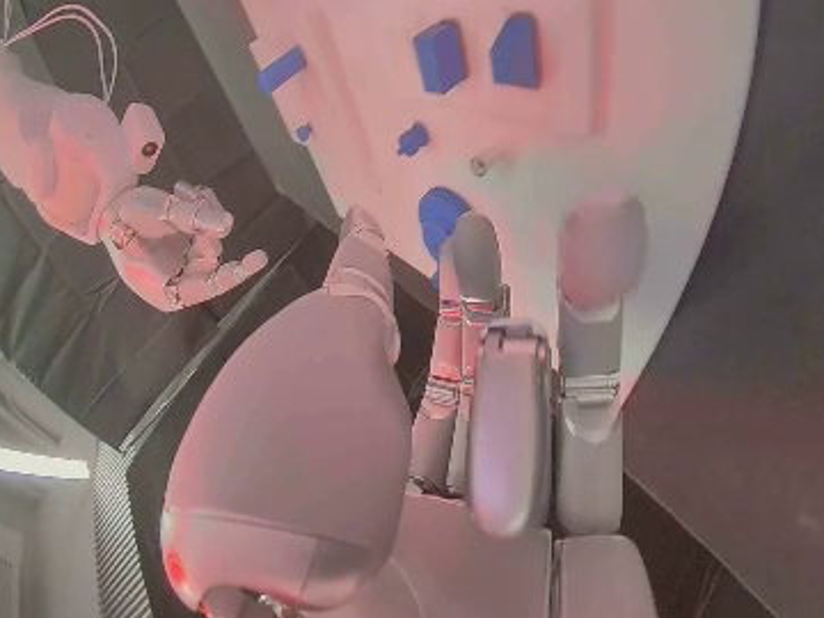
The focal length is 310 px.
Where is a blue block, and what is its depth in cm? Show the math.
Position in the image: (440, 60)
Opposite edges: (434, 25), (447, 90)
Span in pixels = √((447 - 434)² + (90 - 25)²) = 66 px
True span ≈ 2.4 cm
Depth = focal length × true span / span in pixels = 310 × 2.4 / 66 = 11.3 cm
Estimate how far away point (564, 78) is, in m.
0.089
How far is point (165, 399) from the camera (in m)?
1.144
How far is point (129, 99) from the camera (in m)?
0.668
